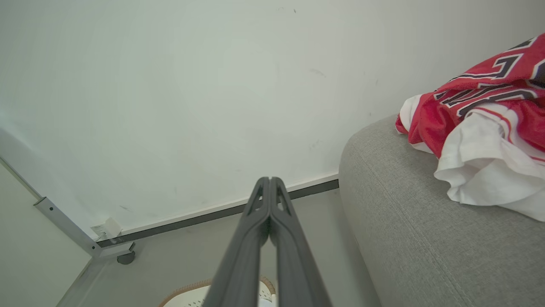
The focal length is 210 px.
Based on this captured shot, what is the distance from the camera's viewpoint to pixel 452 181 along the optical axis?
21.2 cm

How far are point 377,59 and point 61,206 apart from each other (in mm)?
1345

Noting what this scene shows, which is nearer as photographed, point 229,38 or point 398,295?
point 398,295

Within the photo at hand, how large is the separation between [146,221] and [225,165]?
0.489 metres

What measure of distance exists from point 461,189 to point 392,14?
0.519 meters

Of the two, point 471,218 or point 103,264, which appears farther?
point 103,264

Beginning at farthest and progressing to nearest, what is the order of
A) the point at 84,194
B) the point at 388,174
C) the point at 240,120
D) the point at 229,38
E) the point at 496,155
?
the point at 84,194 > the point at 240,120 > the point at 229,38 > the point at 388,174 > the point at 496,155

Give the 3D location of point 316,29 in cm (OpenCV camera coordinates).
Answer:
(11.5, -36.5, 53.3)

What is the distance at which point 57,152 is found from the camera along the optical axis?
740 mm

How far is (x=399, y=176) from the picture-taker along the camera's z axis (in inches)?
11.43

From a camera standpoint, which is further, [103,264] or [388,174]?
[103,264]

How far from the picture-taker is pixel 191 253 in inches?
30.79

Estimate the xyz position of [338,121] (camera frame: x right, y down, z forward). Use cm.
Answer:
(21.2, -15.5, 66.3)

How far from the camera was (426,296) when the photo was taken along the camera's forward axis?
199 mm

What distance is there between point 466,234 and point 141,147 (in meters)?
0.848

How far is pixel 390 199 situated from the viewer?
28.2 cm

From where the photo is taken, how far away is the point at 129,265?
83.7 cm

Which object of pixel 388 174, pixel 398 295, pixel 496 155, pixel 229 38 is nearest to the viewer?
pixel 496 155

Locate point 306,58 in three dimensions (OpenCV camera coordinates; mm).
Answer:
(95, -307, 569)

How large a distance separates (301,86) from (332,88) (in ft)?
0.299

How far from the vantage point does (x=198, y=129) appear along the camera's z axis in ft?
2.248

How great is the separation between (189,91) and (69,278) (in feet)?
2.665

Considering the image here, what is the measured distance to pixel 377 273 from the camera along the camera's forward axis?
311mm
